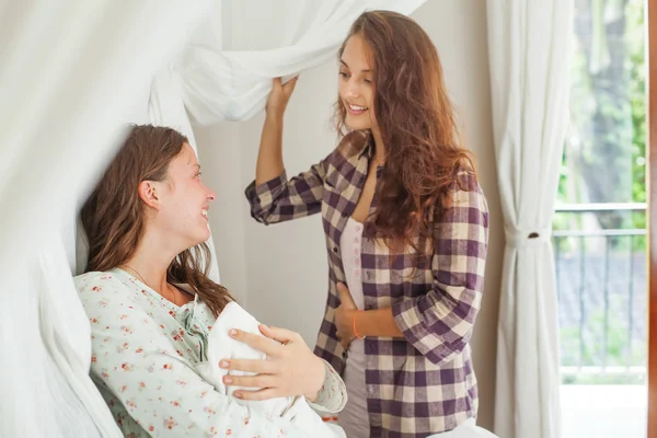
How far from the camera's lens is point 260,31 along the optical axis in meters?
1.58

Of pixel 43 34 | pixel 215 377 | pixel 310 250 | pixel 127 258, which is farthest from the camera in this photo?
pixel 310 250

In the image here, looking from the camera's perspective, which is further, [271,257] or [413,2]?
[271,257]

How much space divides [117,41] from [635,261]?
2538 millimetres

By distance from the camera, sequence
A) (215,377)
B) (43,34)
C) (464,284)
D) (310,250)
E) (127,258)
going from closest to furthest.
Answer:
(43,34) < (215,377) < (127,258) < (464,284) < (310,250)

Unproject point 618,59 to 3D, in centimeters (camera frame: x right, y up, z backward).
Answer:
(105, 58, -252)

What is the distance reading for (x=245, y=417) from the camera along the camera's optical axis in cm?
104

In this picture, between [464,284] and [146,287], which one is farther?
[464,284]

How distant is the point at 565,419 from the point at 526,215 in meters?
0.87

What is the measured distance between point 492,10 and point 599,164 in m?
0.76

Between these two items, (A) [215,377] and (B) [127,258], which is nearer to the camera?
(A) [215,377]

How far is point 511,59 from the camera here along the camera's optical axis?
7.32 ft

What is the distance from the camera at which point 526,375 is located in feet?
7.52

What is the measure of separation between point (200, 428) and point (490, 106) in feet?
5.69

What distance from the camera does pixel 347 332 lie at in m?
1.66

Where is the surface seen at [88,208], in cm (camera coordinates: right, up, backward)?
(-43, 2, -124)

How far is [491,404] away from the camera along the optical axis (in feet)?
8.13

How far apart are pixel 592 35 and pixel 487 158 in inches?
24.0

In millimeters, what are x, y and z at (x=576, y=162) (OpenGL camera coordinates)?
(930, 211, -2598)

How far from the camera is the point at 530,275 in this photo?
7.52 ft

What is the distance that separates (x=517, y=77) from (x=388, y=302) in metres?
1.00

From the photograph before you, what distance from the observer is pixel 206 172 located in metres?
2.23

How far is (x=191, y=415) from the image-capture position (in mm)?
986
